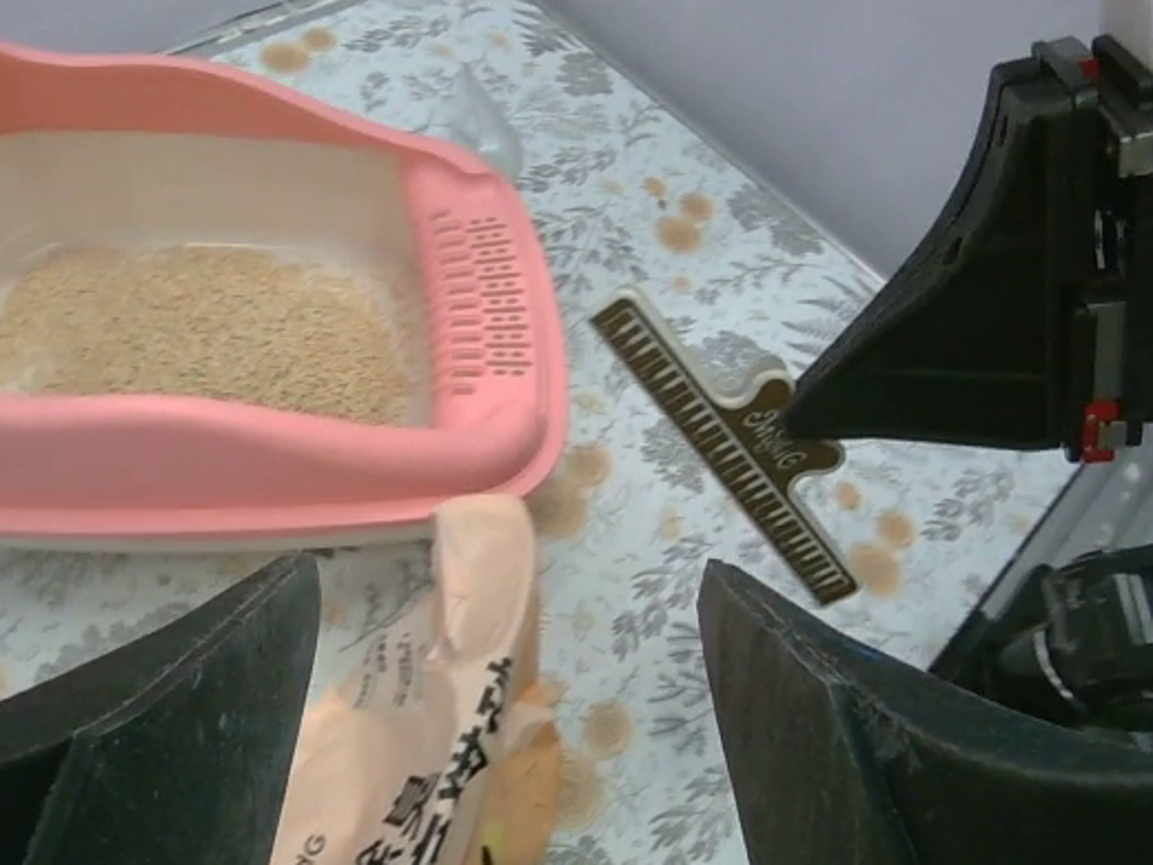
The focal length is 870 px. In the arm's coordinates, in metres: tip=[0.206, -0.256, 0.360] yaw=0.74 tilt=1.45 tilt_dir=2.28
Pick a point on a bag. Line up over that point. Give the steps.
Bag: pixel (424, 784)
Where the gripper would land: (401, 801)
Gap right in the image ≈ 0.008 m
Gap up in the image ≈ 0.005 m
Image right, in the arm's axes = (cos(yaw), sin(yaw)) = (cos(0.74), sin(0.74)) = (0.738, 0.674)
Image up, in the arm's axes = (-sin(yaw), cos(yaw)) = (-0.674, 0.738)
Move = gap right × image right + gap up × image up = 0.008 × (0.738, 0.674) + 0.005 × (-0.674, 0.738) = (0.003, 0.009) m
Goal = tip + move = (0.206, -0.256) + (0.003, 0.009) = (0.209, -0.247) m
Length of the move = √(0.003² + 0.009²) = 0.009 m
Already lined up (within 0.02 m)? 0.009 < 0.02, so yes
